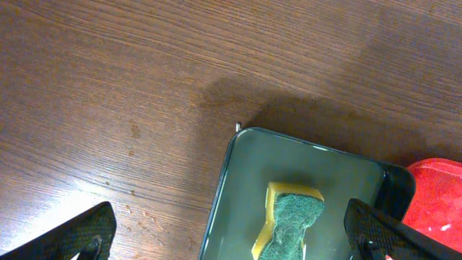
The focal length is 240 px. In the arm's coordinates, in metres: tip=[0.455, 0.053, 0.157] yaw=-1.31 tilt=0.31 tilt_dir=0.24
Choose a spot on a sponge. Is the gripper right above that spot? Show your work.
Sponge: pixel (294, 206)
Going straight down, the gripper lands at: (230, 141)
Offset right in the image ≈ 0.066 m
Offset up in the image ≈ -0.064 m
Image right, in the arm's axes = (cos(yaw), sin(yaw)) = (cos(-1.31), sin(-1.31)) = (0.258, -0.966)
Image up, in the arm's axes = (-sin(yaw), cos(yaw)) = (0.966, 0.258)
Move = offset right × image right + offset up × image up = 0.066 × (0.258, -0.966) + (-0.064) × (0.966, 0.258) = (-0.045, -0.080) m
Goal = tip + move = (0.455, 0.053) + (-0.045, -0.080) = (0.410, -0.027) m
Length of the move = √((-0.045)² + (-0.080)²) = 0.092 m
Lined up (within 0.02 m)? 0.092 ≥ 0.02, so no
